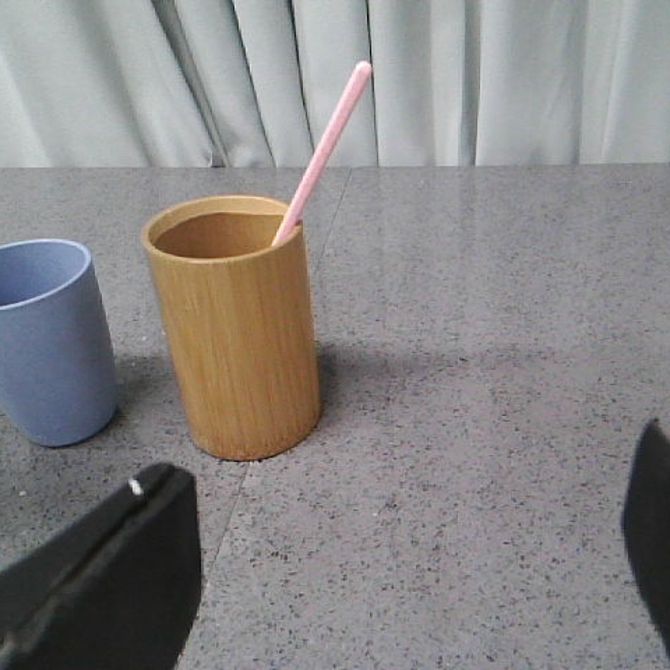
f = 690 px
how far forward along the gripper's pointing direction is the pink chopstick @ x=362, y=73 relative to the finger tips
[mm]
237

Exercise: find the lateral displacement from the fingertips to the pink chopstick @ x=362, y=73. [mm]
19 to the left

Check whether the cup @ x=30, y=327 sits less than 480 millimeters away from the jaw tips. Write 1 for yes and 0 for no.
1

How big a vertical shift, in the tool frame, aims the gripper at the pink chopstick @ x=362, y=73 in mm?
65 up

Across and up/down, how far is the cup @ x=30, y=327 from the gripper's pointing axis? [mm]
191 to the left, 58 down

